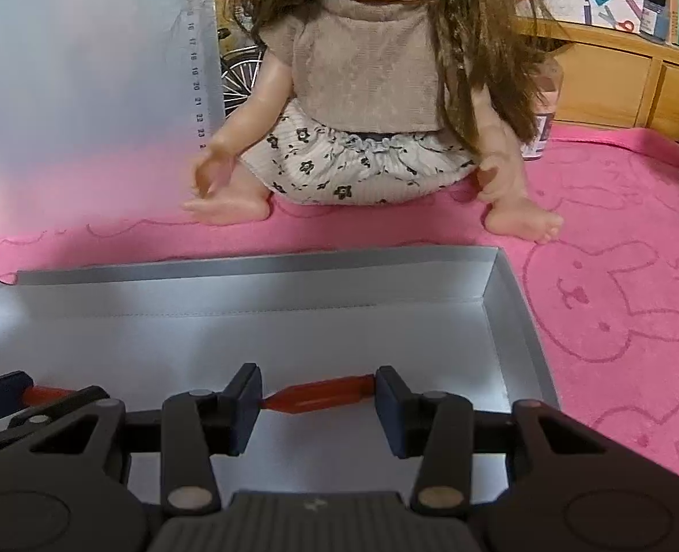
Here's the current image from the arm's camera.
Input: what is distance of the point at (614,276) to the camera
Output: 8.1 inches
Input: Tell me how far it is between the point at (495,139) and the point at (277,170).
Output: 5.3 inches
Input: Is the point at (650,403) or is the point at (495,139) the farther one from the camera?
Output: The point at (495,139)
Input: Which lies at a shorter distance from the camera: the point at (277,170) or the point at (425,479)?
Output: The point at (425,479)
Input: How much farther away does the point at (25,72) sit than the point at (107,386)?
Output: 1.9 inches
